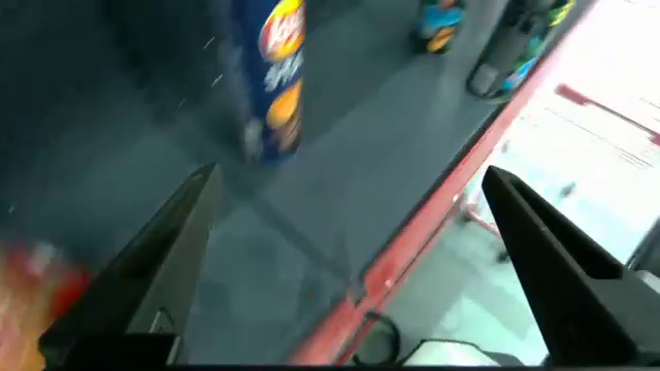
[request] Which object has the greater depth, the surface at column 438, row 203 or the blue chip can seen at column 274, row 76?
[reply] The surface at column 438, row 203 is deeper.
